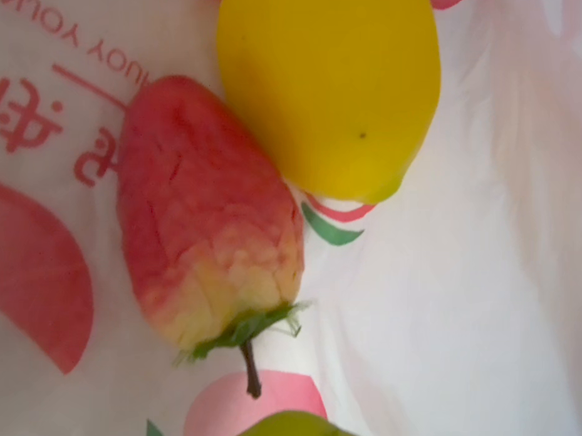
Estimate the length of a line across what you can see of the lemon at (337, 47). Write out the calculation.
Physical span ≈ 7.0 cm
Edges: (219, 13), (440, 78)
Apparent span = √((440 - 219)² + (78 - 13)²) = 230 px
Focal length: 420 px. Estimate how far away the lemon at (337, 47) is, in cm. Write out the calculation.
Depth = focal length · physical span / apparent span = 420 · 7.0 / 230 = 12.8 cm
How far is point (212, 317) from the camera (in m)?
0.115
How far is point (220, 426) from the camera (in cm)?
15.6
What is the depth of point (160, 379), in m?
0.144
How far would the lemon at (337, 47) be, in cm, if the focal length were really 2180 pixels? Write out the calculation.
Depth = focal length · physical span / apparent span = 2180 · 7.0 / 230 = 66.3 cm
